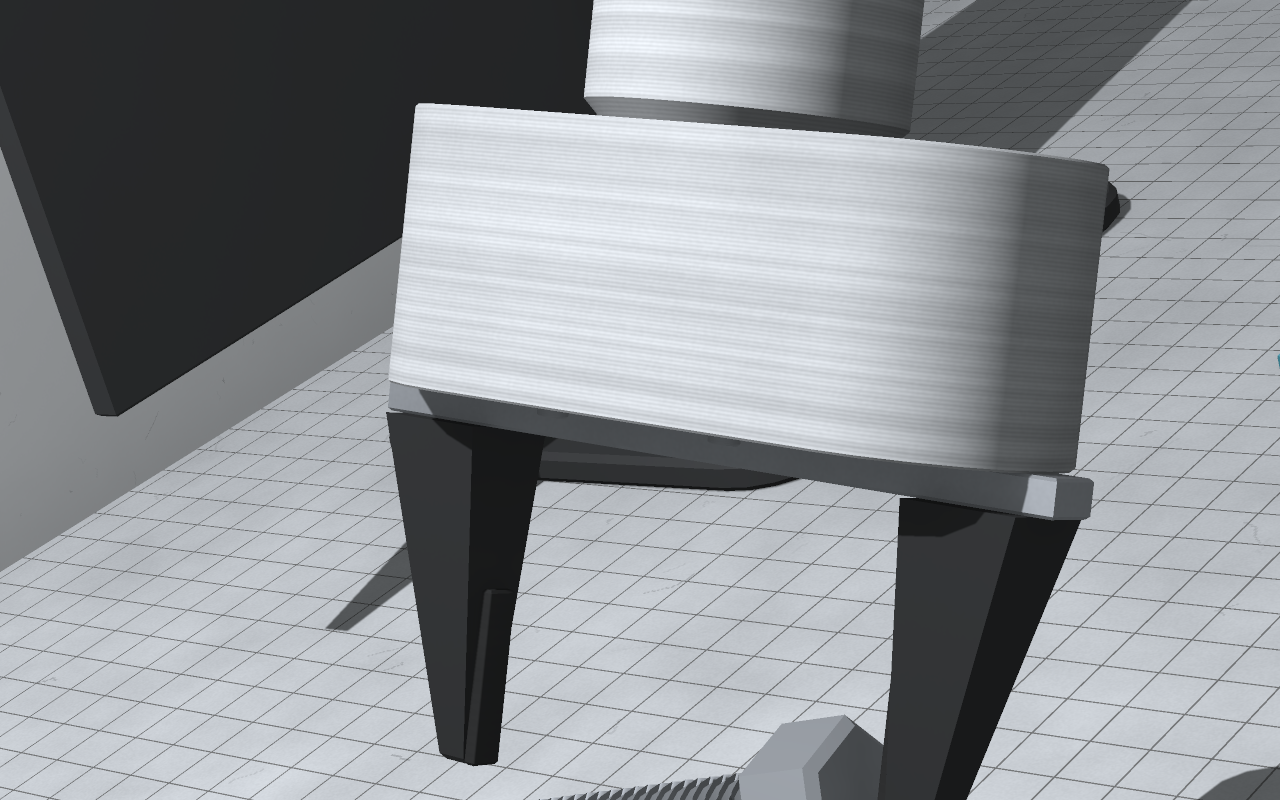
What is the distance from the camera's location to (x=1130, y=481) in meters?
0.795

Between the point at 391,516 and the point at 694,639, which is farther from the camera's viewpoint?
the point at 391,516

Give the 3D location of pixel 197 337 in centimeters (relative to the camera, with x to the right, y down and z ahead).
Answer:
(-11.5, -1.6, 77.2)

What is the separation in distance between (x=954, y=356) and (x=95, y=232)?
375 millimetres

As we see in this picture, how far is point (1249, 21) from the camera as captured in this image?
1.148 metres

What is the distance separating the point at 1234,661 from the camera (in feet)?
2.267

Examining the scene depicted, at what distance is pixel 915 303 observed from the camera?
416 mm

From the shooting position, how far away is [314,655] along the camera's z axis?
0.829 m

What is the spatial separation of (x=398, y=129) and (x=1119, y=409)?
0.715ft

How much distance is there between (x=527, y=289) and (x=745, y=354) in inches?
1.72

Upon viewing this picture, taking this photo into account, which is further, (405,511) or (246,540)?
(246,540)

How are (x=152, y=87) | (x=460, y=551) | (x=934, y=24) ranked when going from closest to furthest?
(x=460, y=551)
(x=152, y=87)
(x=934, y=24)

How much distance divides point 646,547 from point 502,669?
344 millimetres

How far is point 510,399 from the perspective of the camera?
1.506ft

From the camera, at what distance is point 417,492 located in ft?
1.625

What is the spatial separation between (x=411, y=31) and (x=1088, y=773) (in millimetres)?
301

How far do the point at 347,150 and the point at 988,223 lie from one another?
1.377 ft

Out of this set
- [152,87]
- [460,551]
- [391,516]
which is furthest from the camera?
[391,516]

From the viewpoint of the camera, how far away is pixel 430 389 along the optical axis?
0.470 meters

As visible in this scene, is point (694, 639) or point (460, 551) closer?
point (460, 551)

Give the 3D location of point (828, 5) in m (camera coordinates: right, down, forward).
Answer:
(0.028, -0.058, 0.439)

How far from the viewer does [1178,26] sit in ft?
3.828

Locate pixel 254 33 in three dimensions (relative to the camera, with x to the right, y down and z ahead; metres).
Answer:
(-0.102, -0.097, 0.785)
